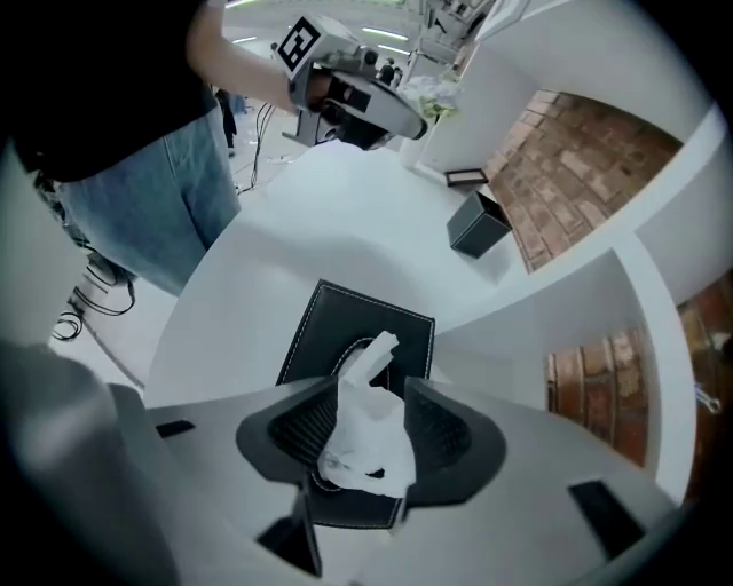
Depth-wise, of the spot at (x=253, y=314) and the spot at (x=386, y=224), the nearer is the spot at (x=253, y=314).
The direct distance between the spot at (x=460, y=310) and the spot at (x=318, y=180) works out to 42.8 cm.
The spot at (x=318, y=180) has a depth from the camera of 36.2 cm.
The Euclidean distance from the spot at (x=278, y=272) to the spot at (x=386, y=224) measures 23.3 cm.
